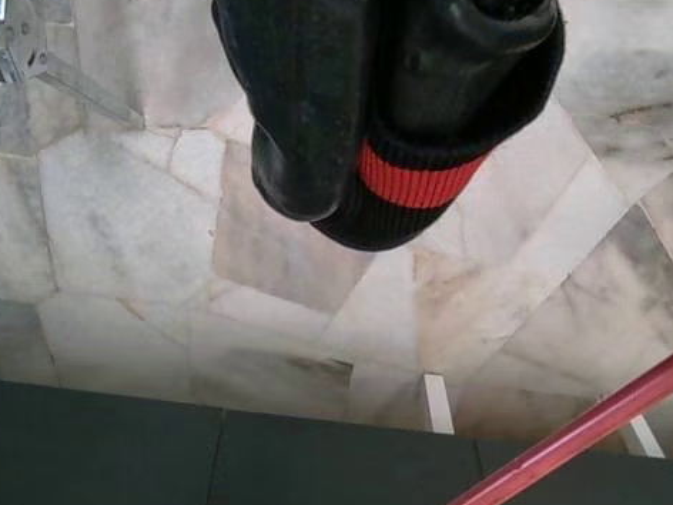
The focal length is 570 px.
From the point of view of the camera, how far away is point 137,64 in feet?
2.426

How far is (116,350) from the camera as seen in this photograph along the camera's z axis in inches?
40.30

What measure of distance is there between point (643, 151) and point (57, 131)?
829 mm

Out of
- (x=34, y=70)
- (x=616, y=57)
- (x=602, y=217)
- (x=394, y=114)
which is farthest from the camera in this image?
(x=602, y=217)

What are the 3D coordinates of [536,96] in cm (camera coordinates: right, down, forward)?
(2.3, -1.8, 6.6)

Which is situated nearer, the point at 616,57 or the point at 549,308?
the point at 616,57

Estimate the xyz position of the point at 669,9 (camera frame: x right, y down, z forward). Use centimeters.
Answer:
(41.5, -30.3, 69.7)

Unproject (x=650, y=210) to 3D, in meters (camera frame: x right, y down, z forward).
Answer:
(0.482, -0.065, 0.867)

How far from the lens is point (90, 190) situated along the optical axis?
846 mm

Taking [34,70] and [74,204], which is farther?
[74,204]

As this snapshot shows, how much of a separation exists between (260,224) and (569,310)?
1.789 feet

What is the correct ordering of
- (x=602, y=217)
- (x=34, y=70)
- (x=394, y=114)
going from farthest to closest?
(x=602, y=217) > (x=34, y=70) > (x=394, y=114)

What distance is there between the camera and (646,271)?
3.055 feet

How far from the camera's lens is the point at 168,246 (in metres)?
0.900

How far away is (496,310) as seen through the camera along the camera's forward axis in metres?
0.981

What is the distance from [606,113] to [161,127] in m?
0.615

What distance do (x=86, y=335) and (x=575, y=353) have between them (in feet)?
2.855

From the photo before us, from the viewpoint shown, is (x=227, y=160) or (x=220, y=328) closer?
(x=227, y=160)

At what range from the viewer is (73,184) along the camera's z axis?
83.9cm

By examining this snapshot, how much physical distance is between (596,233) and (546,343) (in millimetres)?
235

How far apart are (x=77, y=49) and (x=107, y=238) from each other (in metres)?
0.291

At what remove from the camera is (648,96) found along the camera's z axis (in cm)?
76.4

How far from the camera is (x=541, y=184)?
0.843 metres
